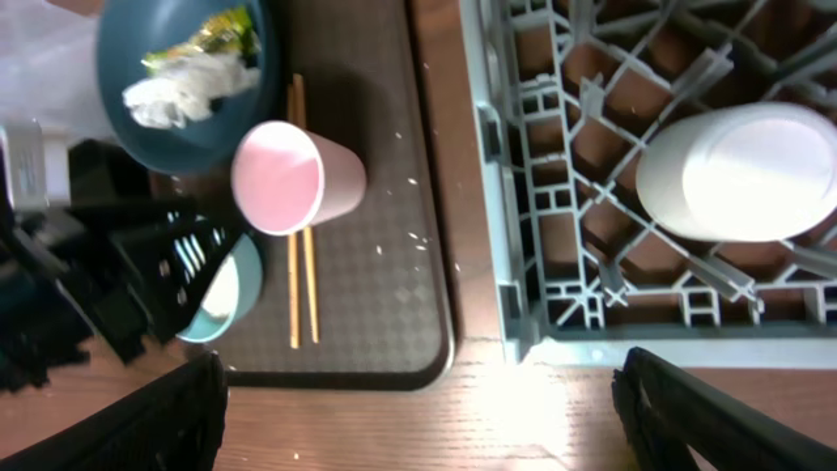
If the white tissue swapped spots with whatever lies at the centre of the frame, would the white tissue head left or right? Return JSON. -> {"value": "right"}
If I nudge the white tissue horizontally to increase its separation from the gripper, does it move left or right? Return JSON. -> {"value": "left"}
